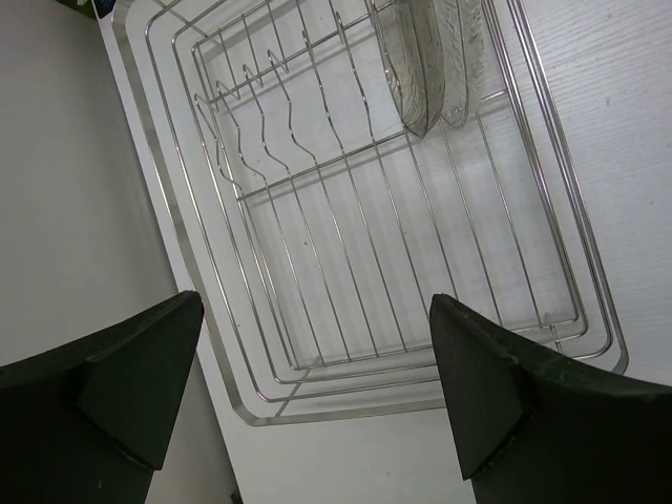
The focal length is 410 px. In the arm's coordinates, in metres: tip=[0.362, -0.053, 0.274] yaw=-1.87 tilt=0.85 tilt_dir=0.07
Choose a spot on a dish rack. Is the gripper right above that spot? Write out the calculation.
Dish rack: at (322, 221)
Spot straight below the gripper: (429, 246)
Gap right in the image ~ -0.110 m
Gap up in the image ~ 0.021 m
Image right, in the arm's axes = (cos(yaw), sin(yaw)) = (cos(-1.87), sin(-1.87)) = (-0.295, -0.956)
Image up, in the arm's axes = (-sin(yaw), cos(yaw)) = (0.956, -0.295)
Move = gap right * image right + gap up * image up = -0.110 * (-0.295, -0.956) + 0.021 * (0.956, -0.295) = (0.053, 0.099) m
Target = tip + move = (0.362, -0.053) + (0.053, 0.099) = (0.415, 0.046) m
Length of the move = sqrt(0.053**2 + 0.099**2) = 0.112 m
Lined up (within 0.02 m)? 0.112 >= 0.02, so no
